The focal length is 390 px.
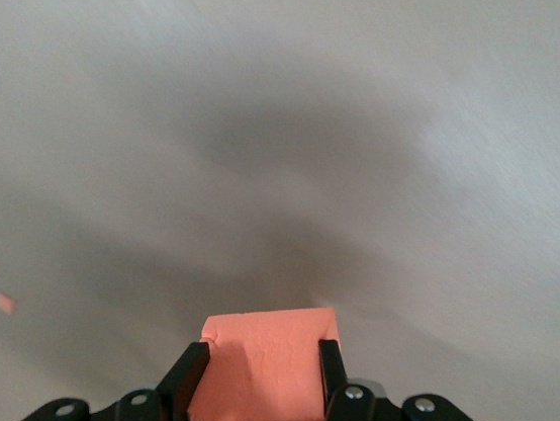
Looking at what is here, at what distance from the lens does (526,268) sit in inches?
7.66

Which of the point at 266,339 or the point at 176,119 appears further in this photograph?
the point at 176,119

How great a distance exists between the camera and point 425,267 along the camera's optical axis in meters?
0.207

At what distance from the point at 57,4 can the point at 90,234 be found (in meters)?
0.141

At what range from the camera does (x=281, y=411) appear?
0.414 ft

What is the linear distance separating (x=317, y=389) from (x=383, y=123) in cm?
13.3

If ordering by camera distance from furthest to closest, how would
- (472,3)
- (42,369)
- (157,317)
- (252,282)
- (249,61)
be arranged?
(42,369) > (157,317) > (252,282) > (249,61) > (472,3)

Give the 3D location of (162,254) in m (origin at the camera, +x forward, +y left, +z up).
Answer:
(0.247, 0.074, -0.028)

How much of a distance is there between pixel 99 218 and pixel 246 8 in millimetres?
156

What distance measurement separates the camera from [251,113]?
21.8 cm

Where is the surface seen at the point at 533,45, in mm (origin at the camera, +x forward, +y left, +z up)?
(179, -117, 77)

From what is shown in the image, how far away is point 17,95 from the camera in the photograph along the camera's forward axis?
256 millimetres

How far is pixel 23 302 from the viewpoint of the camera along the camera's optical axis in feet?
0.930

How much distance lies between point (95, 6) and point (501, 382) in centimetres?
31.3

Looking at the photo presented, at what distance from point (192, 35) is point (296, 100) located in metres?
0.070

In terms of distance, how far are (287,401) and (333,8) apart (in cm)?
18.1

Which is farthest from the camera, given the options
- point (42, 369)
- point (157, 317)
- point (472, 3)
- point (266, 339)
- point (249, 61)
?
point (42, 369)

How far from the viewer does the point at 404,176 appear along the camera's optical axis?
203 mm

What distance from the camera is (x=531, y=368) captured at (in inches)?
7.94

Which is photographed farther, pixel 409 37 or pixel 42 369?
pixel 42 369

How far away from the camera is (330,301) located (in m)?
0.224

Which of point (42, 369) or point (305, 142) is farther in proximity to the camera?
point (42, 369)

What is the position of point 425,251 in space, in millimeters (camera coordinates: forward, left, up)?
(206, -77, -22)
